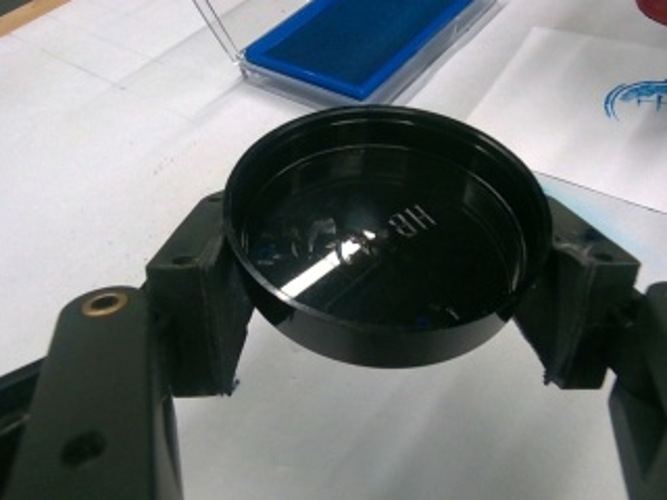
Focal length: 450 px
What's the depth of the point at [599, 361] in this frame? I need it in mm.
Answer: 81 mm
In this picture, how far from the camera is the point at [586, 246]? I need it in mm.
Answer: 82 mm
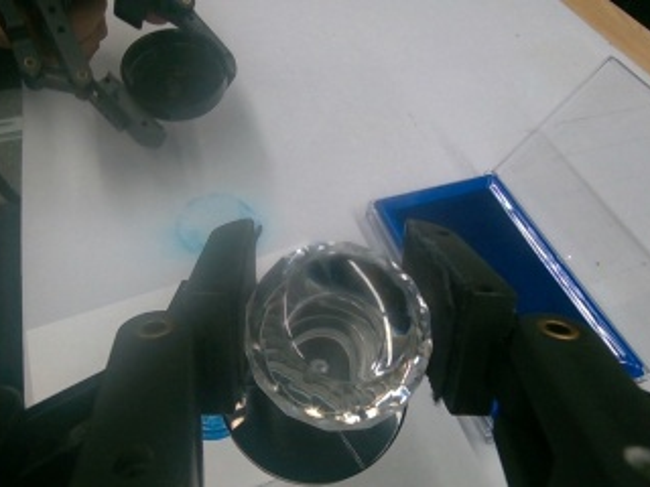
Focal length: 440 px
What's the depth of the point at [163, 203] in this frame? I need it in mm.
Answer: 255 mm
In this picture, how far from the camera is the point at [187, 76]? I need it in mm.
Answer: 227 mm
